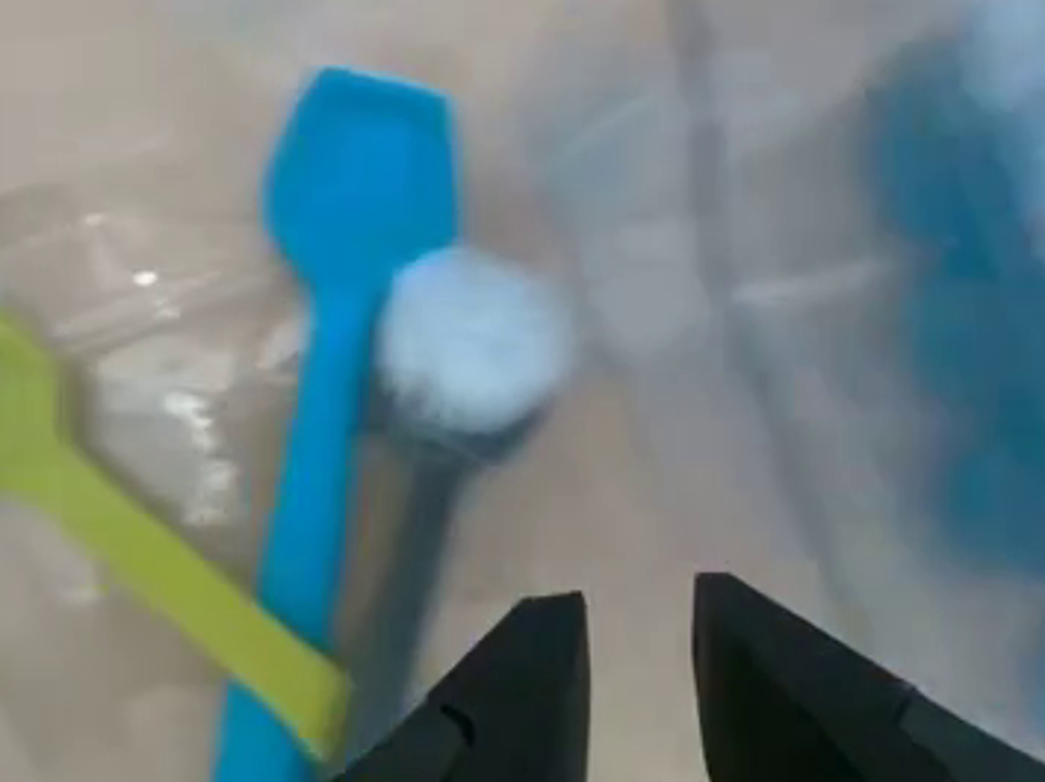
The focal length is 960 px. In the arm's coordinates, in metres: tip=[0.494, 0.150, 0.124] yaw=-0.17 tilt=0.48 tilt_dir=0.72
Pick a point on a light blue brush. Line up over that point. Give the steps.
Light blue brush: at (329, 370)
Spot straight below the gripper: (426, 532)
Error right in the picture: about -0.024 m
Error up in the picture: about 0.038 m
Picture right, in the arm's axes = (cos(yaw), sin(yaw)) = (cos(-0.17), sin(-0.17)) = (0.986, -0.169)
Picture up, in the arm's axes = (-sin(yaw), cos(yaw)) = (0.169, 0.986)
Move = error right * picture right + error up * picture up = -0.024 * (0.986, -0.169) + 0.038 * (0.169, 0.986) = (-0.017, 0.042) m
New position = tip + move = (0.494, 0.150) + (-0.017, 0.042) = (0.477, 0.192) m
Length of the move = sqrt((-0.017)^2 + 0.042^2) = 0.045 m
Already lined up (within 0.02 m)? 0.045 >= 0.02, so no
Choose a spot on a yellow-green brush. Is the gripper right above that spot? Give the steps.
Yellow-green brush: at (33, 476)
Spot straight below the gripper: (426, 532)
Error right in the picture: about -0.081 m
Error up in the picture: about 0.015 m
Picture right, in the arm's axes = (cos(yaw), sin(yaw)) = (cos(-0.17), sin(-0.17)) = (0.986, -0.169)
Picture up, in the arm's axes = (-sin(yaw), cos(yaw)) = (0.169, 0.986)
Move = error right * picture right + error up * picture up = -0.081 * (0.986, -0.169) + 0.015 * (0.169, 0.986) = (-0.077, 0.028) m
New position = tip + move = (0.494, 0.150) + (-0.077, 0.028) = (0.417, 0.178) m
Length of the move = sqrt((-0.077)^2 + 0.028^2) = 0.082 m
Lined up (within 0.02 m)? 0.082 >= 0.02, so no
